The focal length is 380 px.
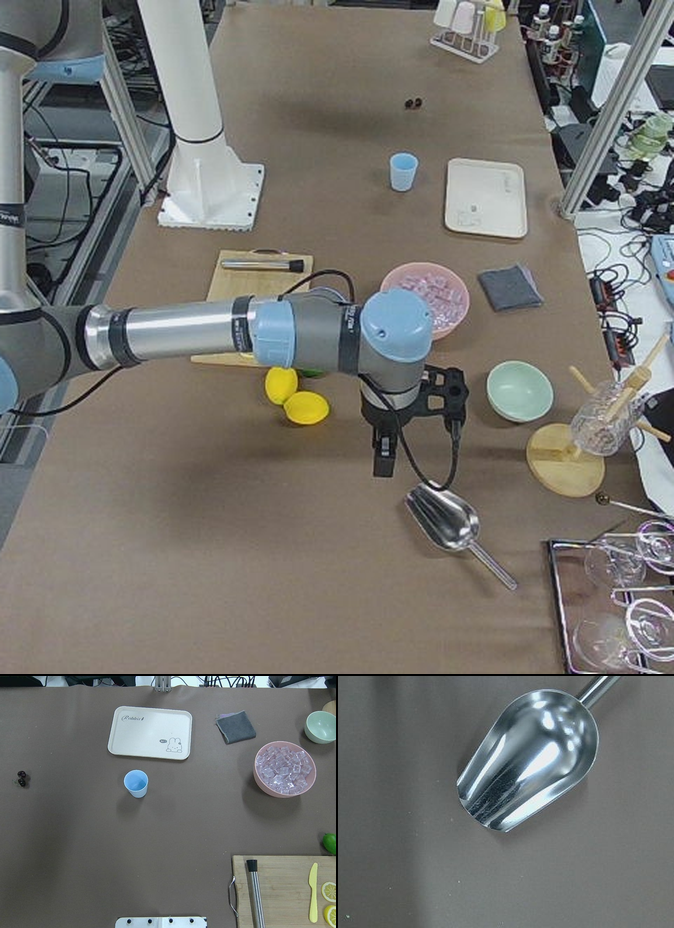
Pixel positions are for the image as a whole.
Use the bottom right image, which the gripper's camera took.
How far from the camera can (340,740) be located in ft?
1.216

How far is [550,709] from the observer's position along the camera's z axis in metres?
0.357

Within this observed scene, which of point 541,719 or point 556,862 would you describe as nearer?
point 541,719

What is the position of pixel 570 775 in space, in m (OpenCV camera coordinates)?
(0.060, -0.025, 0.359)

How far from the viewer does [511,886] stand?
383 mm

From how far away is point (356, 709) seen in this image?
37.3cm

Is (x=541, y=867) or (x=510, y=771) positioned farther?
(x=541, y=867)

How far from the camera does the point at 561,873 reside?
1.275 feet

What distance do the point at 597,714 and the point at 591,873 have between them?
0.536ft

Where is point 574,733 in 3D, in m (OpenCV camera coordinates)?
(0.064, -0.064, 0.359)

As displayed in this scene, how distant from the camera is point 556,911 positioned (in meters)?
0.387

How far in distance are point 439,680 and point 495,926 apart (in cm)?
25.8

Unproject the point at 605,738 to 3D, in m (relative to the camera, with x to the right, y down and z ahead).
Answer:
(0.101, -0.065, 0.396)

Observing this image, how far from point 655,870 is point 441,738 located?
0.840 feet

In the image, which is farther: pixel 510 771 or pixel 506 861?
pixel 506 861

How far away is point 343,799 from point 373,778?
0.038 metres

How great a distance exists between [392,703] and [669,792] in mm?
297

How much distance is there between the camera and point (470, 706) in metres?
0.384

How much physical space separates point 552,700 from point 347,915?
0.291 meters

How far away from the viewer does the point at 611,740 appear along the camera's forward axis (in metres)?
0.397

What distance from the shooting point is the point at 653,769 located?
40.0 cm
